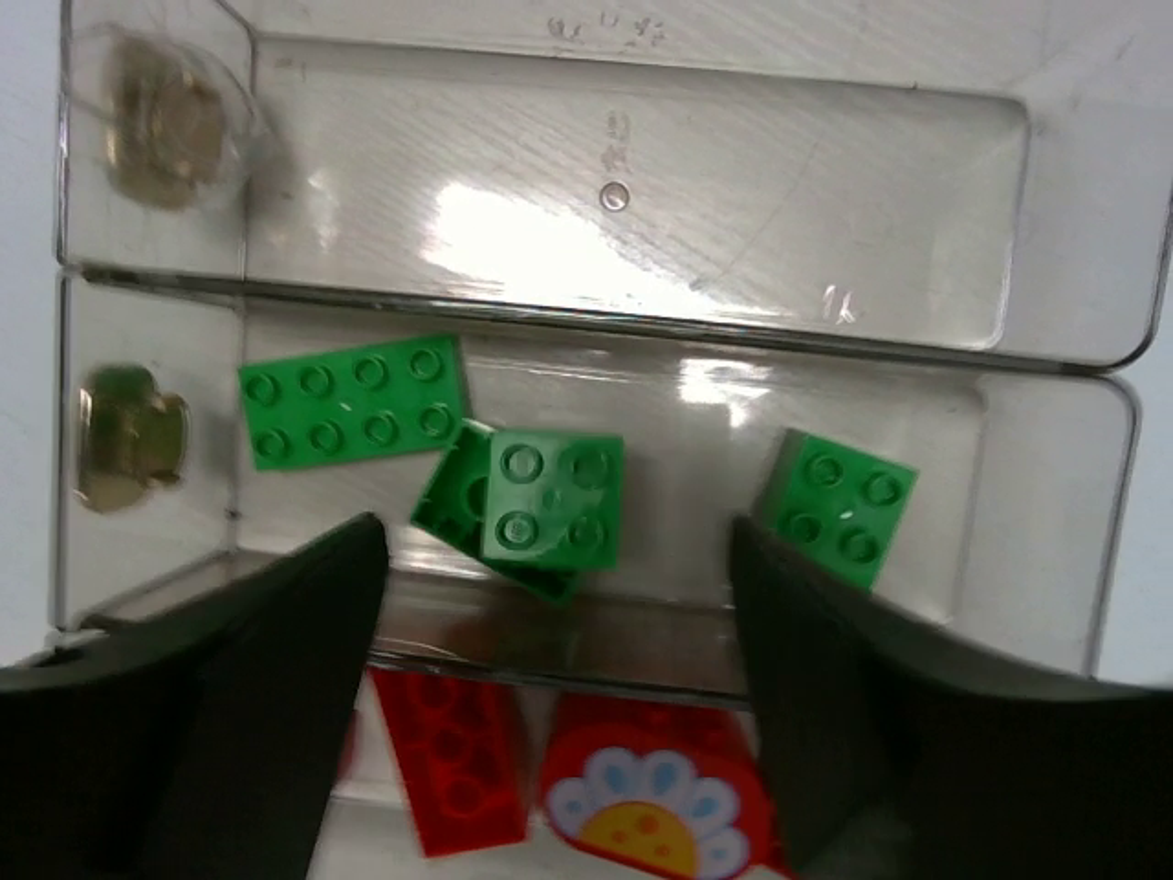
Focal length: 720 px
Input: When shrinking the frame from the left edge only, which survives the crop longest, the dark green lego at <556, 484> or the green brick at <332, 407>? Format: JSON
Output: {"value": "the dark green lego"}
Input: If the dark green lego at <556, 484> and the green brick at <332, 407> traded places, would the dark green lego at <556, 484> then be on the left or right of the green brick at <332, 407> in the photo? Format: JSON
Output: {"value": "left"}
